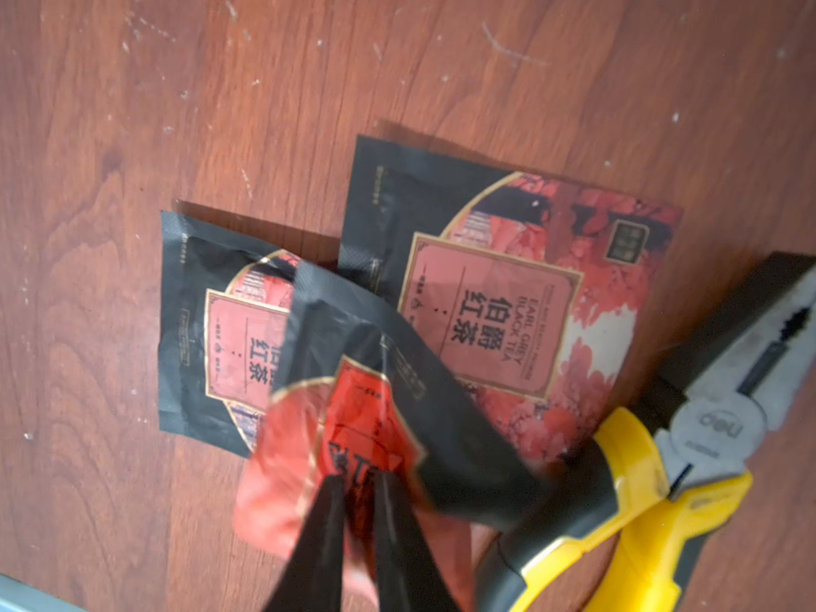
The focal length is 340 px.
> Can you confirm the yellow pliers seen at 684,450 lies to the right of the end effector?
yes
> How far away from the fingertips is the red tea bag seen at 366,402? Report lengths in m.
0.025 metres
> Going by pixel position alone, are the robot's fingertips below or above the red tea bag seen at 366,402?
below
